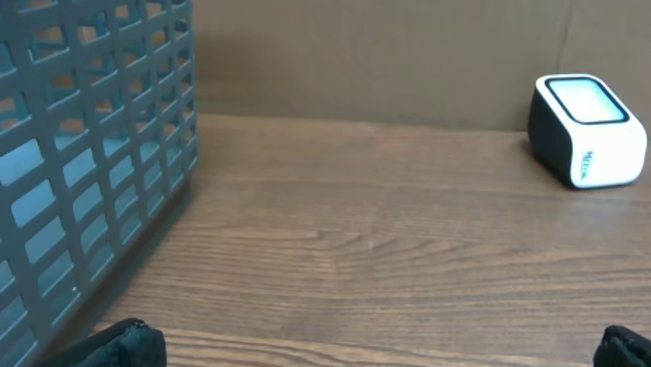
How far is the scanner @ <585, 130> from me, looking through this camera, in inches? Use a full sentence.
Relative to the camera, the scanner @ <585, 130> sits at a depth of 17.2 in.

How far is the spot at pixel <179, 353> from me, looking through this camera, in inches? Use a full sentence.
Relative to the camera, the spot at pixel <179, 353> sits at a depth of 12.0 in.

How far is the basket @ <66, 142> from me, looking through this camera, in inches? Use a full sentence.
Relative to the camera, the basket @ <66, 142> sits at a depth of 10.5 in.

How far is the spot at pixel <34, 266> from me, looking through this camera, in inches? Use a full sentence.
Relative to the camera, the spot at pixel <34, 266> sits at a depth of 9.6 in.

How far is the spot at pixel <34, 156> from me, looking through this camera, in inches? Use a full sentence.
Relative to the camera, the spot at pixel <34, 156> sits at a depth of 9.5 in.

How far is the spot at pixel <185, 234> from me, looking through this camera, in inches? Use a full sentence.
Relative to the camera, the spot at pixel <185, 234> sits at a depth of 16.4 in.

